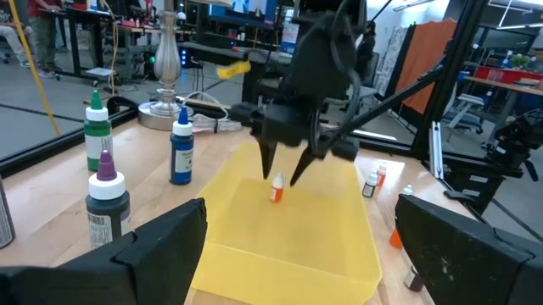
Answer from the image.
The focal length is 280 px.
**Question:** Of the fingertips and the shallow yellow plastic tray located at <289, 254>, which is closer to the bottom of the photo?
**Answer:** the shallow yellow plastic tray located at <289, 254>

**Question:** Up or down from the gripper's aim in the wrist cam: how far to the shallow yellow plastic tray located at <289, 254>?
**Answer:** down: 167 mm

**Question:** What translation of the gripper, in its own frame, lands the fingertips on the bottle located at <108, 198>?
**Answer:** left: 152 mm, down: 59 mm, forward: 110 mm

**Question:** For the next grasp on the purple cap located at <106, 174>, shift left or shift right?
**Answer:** left

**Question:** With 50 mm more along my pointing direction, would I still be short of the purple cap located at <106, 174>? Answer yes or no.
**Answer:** yes

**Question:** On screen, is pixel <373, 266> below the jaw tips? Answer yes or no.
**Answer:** yes

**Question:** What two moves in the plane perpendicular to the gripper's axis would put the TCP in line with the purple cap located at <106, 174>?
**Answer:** left: 152 mm, down: 39 mm

